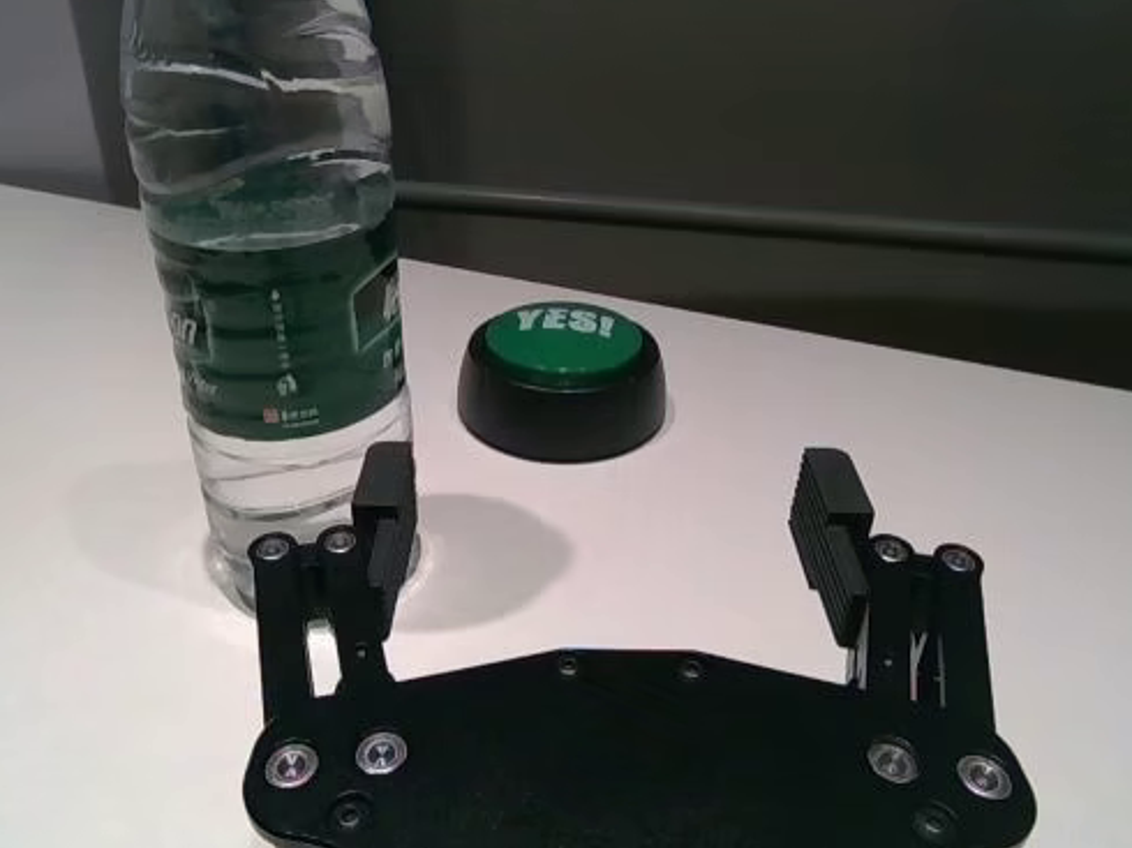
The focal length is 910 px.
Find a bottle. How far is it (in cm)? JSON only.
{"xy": [250, 70], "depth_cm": 19.7}
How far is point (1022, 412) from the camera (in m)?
0.389
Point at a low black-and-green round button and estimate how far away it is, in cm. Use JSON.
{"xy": [564, 377], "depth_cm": 34.6}
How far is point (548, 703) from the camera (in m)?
0.109
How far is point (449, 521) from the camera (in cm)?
32.1
